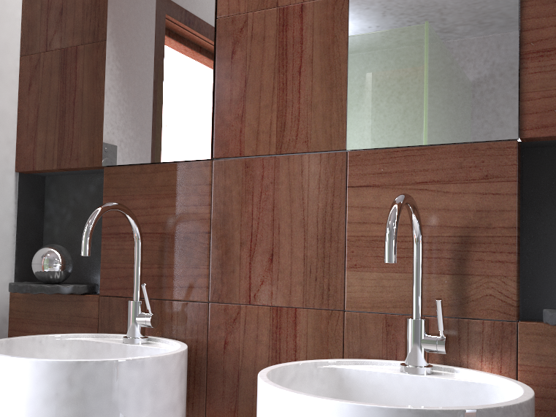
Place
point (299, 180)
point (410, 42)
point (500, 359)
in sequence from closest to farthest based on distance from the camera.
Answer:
1. point (500, 359)
2. point (410, 42)
3. point (299, 180)

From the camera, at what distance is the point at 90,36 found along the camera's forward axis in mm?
1637

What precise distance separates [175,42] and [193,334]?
26.5 inches

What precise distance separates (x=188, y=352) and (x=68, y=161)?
59 centimetres

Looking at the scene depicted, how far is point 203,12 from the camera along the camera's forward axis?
148 centimetres

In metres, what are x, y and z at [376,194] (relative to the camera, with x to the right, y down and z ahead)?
(0.19, -0.03, 1.27)

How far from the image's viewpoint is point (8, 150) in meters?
1.70

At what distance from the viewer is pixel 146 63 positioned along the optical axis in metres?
1.54

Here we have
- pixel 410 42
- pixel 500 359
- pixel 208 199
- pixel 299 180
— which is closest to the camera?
pixel 500 359

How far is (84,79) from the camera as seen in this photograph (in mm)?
1635

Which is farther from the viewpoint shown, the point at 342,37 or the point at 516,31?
the point at 342,37

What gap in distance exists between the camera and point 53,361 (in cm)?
109

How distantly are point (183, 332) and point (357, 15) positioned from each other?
0.77 m

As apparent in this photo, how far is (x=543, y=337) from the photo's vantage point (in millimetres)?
1119

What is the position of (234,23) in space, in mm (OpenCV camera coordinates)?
(-98, -409, 1447)

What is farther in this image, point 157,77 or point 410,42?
point 157,77

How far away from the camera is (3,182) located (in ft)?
5.53

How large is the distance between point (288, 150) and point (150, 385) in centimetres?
55

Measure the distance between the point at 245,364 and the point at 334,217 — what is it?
366mm

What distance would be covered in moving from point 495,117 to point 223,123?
1.86ft

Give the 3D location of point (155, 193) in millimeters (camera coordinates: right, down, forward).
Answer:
(-288, -34, 1506)

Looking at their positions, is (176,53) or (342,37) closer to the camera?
(342,37)

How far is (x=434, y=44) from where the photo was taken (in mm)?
1242
